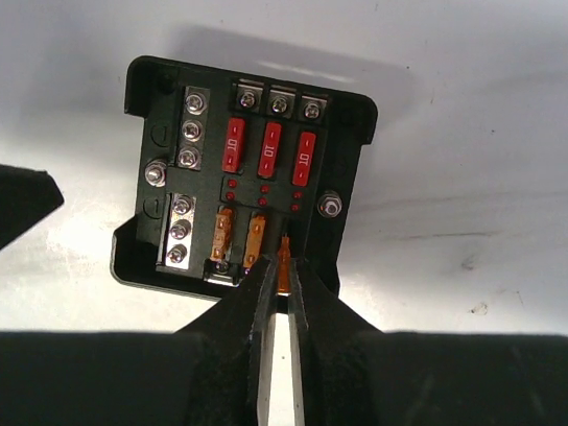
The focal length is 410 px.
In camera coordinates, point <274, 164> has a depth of 0.148 m.
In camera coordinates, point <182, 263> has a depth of 0.162 m.
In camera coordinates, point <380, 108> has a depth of 0.170 m.
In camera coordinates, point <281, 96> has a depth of 0.146 m.
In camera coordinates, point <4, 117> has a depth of 0.179 m.
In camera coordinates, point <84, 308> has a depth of 0.196 m.
